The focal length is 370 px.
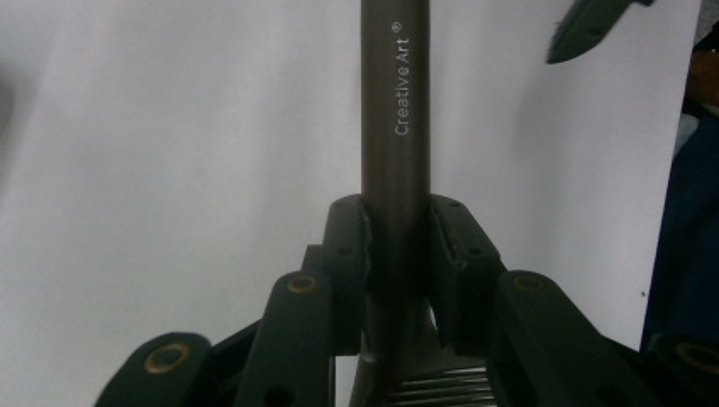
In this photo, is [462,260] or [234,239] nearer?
[462,260]

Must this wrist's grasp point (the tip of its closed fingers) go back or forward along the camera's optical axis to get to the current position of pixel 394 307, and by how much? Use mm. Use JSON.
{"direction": "back", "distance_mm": 31}

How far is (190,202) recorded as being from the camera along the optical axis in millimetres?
157

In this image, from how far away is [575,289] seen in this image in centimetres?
15.6

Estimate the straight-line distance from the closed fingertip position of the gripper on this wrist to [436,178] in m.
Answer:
0.055

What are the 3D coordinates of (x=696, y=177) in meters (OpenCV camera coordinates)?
(0.232, -0.018, 0.252)

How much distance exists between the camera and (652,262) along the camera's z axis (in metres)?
0.157

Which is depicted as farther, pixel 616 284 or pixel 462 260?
pixel 616 284

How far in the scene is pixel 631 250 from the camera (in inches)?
6.21

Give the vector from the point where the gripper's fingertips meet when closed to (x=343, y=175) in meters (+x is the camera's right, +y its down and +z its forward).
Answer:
(-0.017, -0.020, 0.046)

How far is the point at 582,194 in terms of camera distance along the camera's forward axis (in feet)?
0.526

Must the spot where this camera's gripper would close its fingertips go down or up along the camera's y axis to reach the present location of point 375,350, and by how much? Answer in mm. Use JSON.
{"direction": "down", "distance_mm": 26}

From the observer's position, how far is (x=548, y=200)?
160 millimetres

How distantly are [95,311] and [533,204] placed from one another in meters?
0.190

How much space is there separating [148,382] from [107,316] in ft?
0.414

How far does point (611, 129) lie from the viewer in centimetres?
16.4

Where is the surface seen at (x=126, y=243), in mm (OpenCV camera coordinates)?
(-98, 17, 154)

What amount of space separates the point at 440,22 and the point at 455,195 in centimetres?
8.0

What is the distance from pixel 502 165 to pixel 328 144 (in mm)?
77

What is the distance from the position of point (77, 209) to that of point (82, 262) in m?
0.022

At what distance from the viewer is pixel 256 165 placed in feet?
0.522

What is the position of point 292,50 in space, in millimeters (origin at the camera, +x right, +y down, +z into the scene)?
(-30, -69, 166)

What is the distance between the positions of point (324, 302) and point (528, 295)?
0.035 metres

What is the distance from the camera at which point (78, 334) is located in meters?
0.150

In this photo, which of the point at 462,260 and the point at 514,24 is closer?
the point at 462,260
